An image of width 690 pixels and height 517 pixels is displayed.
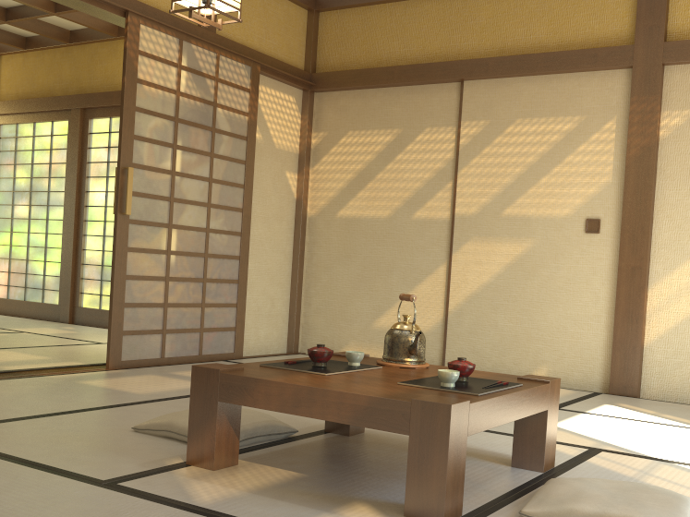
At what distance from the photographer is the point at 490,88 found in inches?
243

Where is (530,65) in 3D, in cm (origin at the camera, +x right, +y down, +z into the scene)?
(133, -139, 593)

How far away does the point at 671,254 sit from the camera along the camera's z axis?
17.7ft

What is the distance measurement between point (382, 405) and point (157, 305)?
339cm

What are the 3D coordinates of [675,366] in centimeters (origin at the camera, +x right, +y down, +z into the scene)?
(218, 72, 534)

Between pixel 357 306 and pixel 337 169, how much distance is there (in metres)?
1.16

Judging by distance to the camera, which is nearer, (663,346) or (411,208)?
(663,346)

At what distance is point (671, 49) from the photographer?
5.41 meters

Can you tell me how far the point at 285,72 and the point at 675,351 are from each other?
3.59m

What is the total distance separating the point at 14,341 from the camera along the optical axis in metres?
6.49

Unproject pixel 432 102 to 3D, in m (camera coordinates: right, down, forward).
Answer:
(0.69, -1.22, 6.45)

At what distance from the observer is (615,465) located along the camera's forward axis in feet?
10.7

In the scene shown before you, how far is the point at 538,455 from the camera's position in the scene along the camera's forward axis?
306 cm

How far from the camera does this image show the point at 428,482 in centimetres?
235

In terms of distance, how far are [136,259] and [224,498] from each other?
3.16 m

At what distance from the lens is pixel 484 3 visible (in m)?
6.22

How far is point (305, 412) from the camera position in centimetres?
259

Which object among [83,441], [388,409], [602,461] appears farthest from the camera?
[602,461]

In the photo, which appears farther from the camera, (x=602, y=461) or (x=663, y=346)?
(x=663, y=346)

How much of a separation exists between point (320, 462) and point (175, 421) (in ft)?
2.12

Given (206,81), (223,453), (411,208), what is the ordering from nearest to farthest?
(223,453) < (206,81) < (411,208)

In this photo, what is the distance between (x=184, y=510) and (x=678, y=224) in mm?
4168
